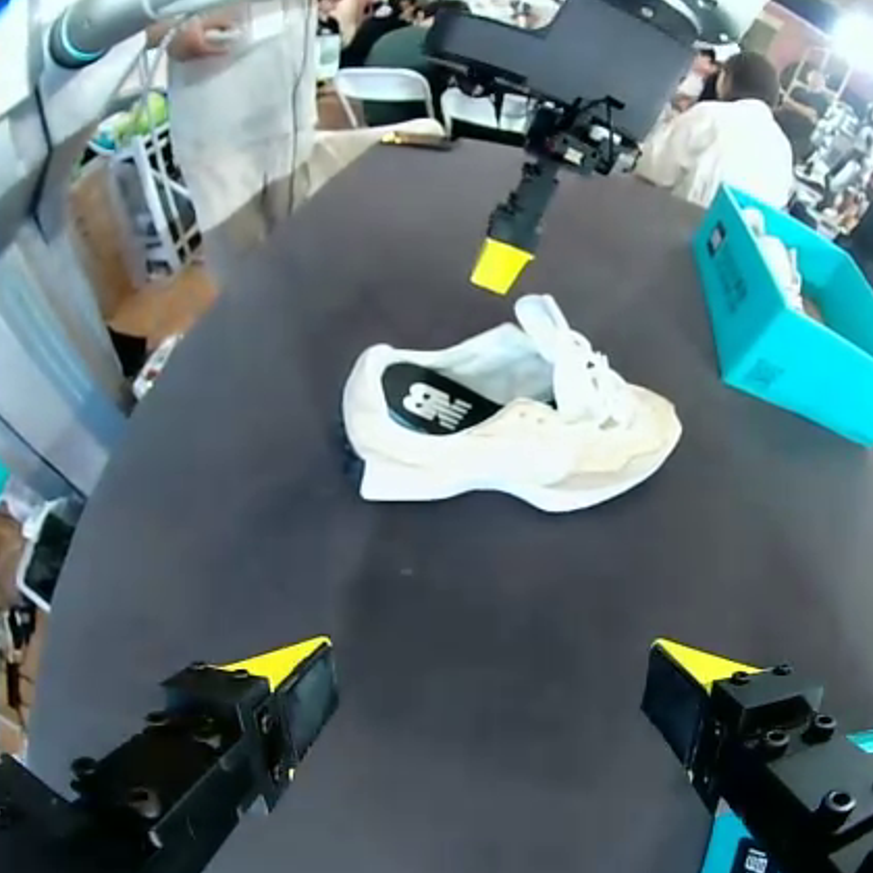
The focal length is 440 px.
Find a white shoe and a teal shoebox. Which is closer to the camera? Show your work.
White shoe: pixel (526, 414), depth ≈ 28.0 cm
Teal shoebox: pixel (844, 373), depth ≈ 39.1 cm
Compare the depths: 28.0 < 39.1
Answer: white shoe
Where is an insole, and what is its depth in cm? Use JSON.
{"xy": [433, 404], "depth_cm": 31.3}
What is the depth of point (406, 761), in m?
0.27
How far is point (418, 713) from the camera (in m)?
0.28
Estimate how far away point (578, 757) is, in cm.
28.3
